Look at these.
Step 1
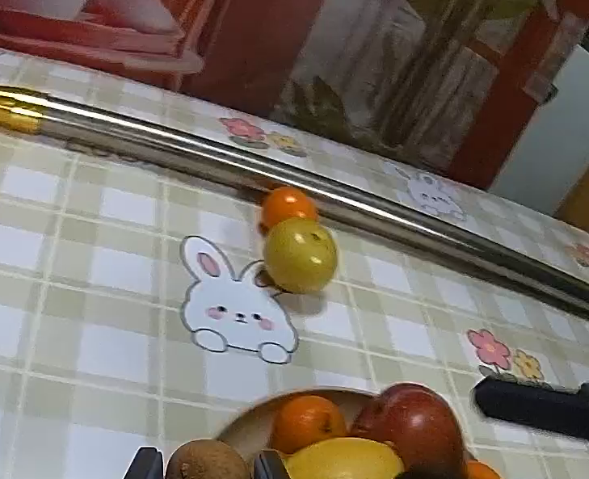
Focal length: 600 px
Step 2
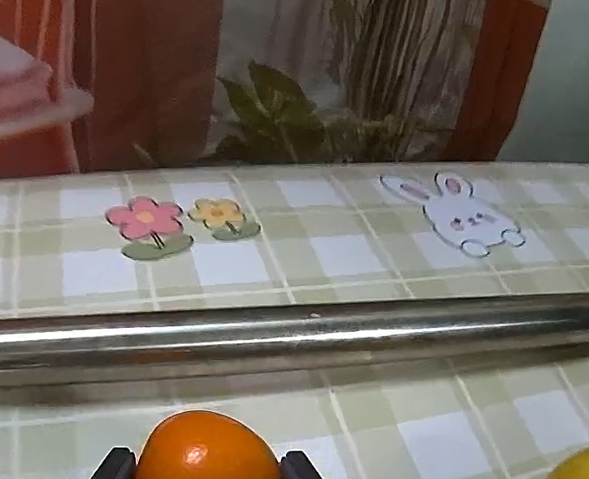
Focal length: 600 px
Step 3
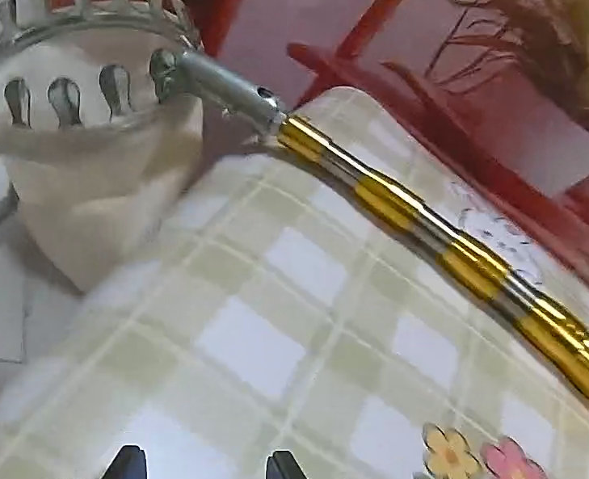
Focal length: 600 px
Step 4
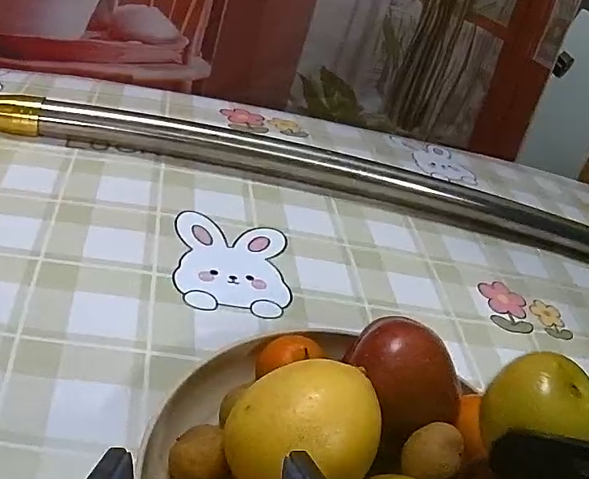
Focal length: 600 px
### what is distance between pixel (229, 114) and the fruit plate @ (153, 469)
0.400 meters

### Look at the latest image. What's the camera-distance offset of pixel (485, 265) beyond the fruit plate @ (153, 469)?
0.256 meters

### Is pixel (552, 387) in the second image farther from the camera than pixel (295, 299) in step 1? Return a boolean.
false

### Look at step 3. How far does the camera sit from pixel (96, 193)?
0.333 meters

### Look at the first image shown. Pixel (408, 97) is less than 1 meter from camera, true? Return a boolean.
true

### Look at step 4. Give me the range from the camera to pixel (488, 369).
0.362 meters

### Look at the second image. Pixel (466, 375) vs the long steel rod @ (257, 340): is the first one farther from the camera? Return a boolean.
true

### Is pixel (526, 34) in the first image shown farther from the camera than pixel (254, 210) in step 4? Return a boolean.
true

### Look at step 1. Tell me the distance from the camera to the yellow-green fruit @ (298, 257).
0.362 meters

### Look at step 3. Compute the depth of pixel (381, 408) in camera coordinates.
0.228 meters

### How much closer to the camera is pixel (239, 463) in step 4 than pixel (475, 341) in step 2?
0.066 meters

